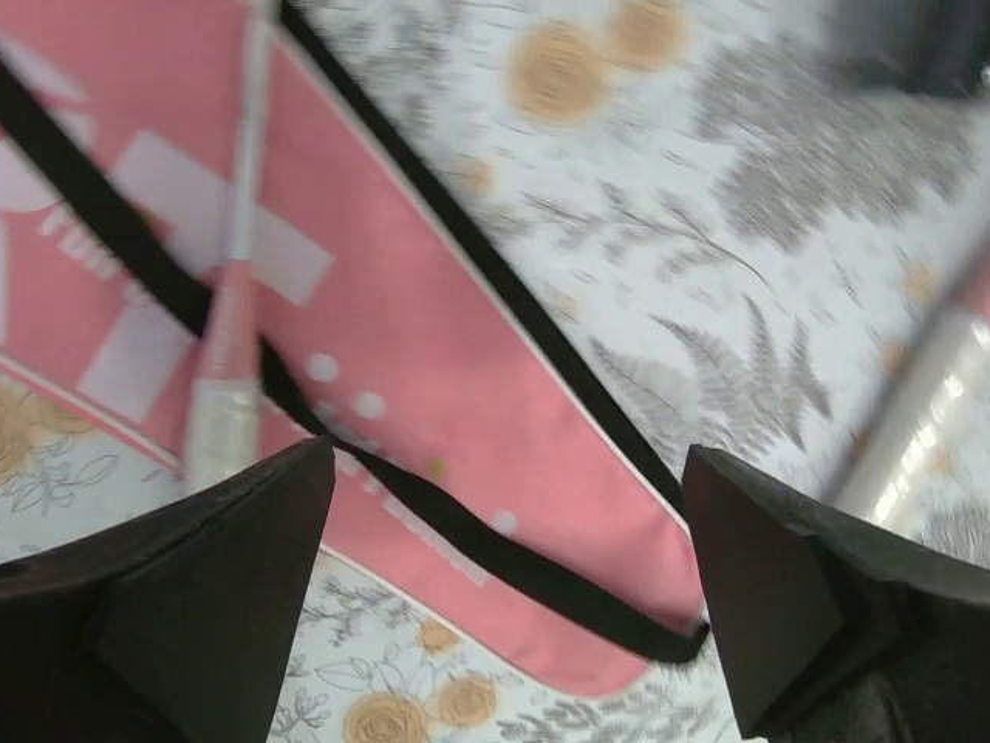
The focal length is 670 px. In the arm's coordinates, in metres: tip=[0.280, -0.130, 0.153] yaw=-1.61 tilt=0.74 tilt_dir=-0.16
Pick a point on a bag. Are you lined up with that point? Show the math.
Bag: pixel (455, 393)
Spot straight below the gripper: (475, 380)
Gap right in the image: about -0.009 m
Gap up in the image: about -0.006 m
Image right, in the arm's axes = (cos(yaw), sin(yaw)) = (cos(-1.61), sin(-1.61)) = (-0.039, -0.999)
Image up, in the arm's axes = (-sin(yaw), cos(yaw)) = (0.999, -0.039)
Move = gap right * image right + gap up * image up = -0.009 * (-0.039, -0.999) + (-0.006) * (0.999, -0.039) = (-0.006, 0.009) m
Goal = tip + move = (0.280, -0.130) + (-0.006, 0.009) = (0.274, -0.121) m
Length of the move = sqrt((-0.006)^2 + 0.009^2) = 0.011 m
Lined up (within 0.02 m)? 0.011 < 0.02, so yes
